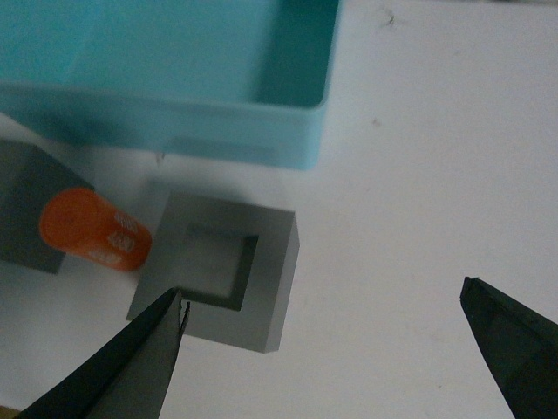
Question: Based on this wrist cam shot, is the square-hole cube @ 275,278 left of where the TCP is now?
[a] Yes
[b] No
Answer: a

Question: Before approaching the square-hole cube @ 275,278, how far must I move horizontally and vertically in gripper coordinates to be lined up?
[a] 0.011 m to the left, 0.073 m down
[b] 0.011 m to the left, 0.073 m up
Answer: a

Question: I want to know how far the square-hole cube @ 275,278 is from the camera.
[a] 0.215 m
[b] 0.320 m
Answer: a

